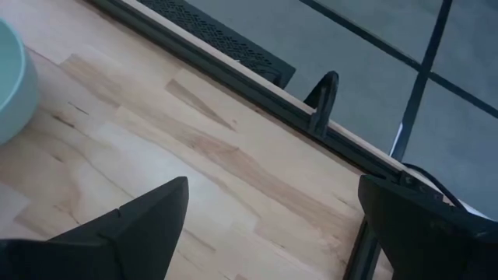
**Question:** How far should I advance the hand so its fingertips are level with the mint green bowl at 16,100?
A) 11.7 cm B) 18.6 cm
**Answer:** A) 11.7 cm

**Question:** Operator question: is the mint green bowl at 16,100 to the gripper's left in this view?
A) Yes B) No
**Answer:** A) Yes

